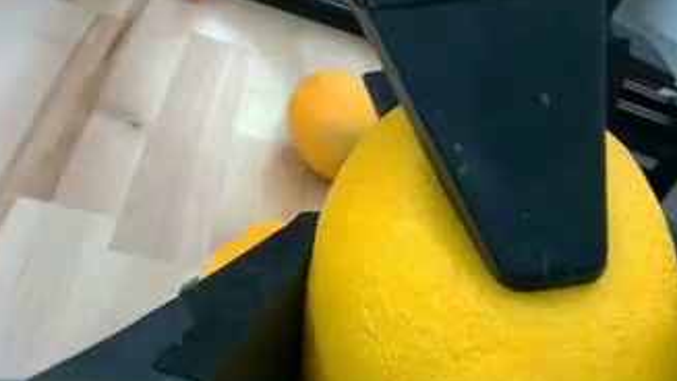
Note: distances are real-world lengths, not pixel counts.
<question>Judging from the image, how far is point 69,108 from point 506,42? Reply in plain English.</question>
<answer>A straight line from point 69,108 to point 506,42 would be 35 cm long.</answer>
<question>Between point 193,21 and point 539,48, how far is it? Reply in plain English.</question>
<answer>The estimated distance from point 193,21 to point 539,48 is 46 cm.</answer>
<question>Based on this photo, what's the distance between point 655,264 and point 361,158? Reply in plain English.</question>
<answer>The Euclidean distance from point 655,264 to point 361,158 measures 4 cm.</answer>
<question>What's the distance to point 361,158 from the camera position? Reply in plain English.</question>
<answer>Point 361,158 sits 9 cm from the camera.</answer>
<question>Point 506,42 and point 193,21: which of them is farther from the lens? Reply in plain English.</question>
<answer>Seen from the camera, of point 506,42 and point 193,21 the further one is point 193,21.</answer>
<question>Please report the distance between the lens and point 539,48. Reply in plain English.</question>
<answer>The estimated depth of point 539,48 from the camera is 7 cm.</answer>
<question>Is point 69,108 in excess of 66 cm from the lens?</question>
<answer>No.</answer>
